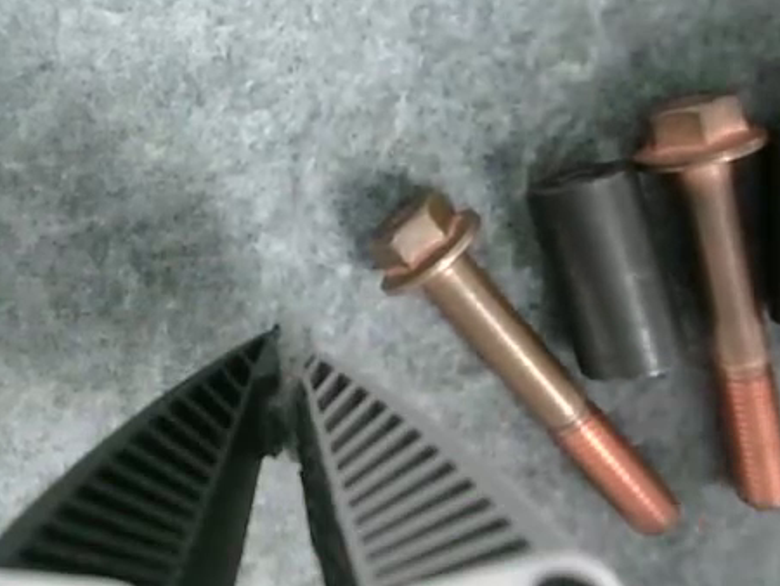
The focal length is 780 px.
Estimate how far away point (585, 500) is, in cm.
14.7
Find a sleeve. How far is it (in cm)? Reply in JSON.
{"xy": [614, 273], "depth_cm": 12.8}
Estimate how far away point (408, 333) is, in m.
0.145
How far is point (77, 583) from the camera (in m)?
0.075
